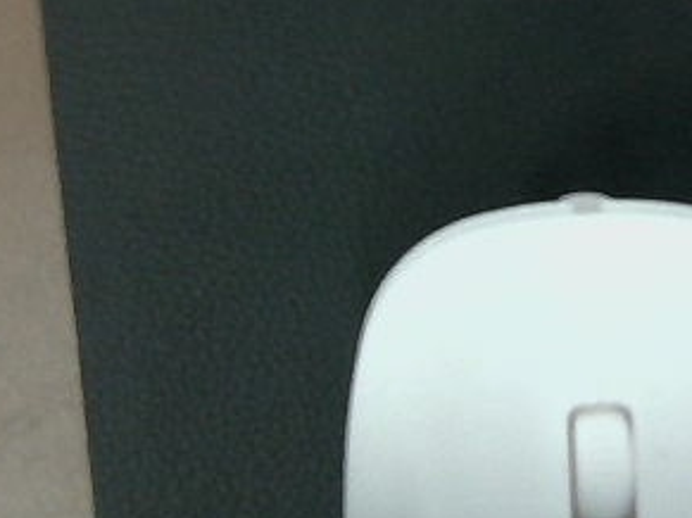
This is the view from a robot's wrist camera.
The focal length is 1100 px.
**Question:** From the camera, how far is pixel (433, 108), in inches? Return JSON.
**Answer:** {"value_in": 5.9}

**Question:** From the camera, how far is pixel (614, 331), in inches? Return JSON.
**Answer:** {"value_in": 4.6}

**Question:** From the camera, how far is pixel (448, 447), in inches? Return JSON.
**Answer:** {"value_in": 4.8}

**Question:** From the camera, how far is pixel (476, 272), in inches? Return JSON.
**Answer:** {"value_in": 4.7}

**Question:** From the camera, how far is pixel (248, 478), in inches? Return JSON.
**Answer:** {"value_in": 6.5}

